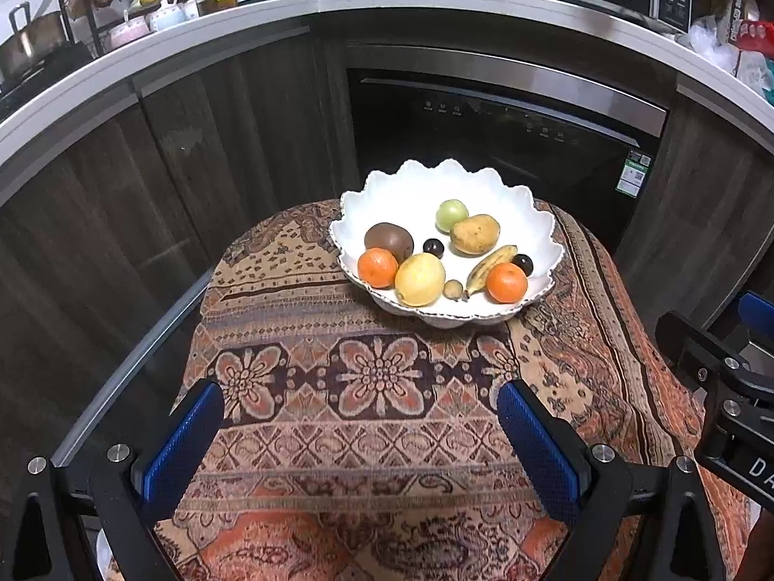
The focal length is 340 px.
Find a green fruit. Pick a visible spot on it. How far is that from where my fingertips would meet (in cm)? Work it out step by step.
Where the fingertips would meet: at (359, 375), depth ≈ 13.1 cm
Green fruit: at (451, 214), depth ≈ 43.8 cm
Ahead = object depth - fingertip depth = 43.8 - 13.1 = 30.7 cm
Right of the fingertips ≈ 12.2 cm
Down from the fingertips ≈ -13.1 cm
Straight-line distance = √(ahead² + right² + down²) = √(30.7² + 12.2² + (-13.1)²) = 35.5 cm
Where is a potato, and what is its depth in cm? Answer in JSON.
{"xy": [474, 235], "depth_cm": 41.1}
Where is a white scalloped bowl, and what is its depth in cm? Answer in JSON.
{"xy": [540, 220], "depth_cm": 39.7}
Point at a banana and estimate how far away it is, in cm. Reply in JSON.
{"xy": [490, 260], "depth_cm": 38.9}
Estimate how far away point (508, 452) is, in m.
0.27
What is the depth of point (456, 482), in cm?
26.2
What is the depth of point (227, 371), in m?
0.36
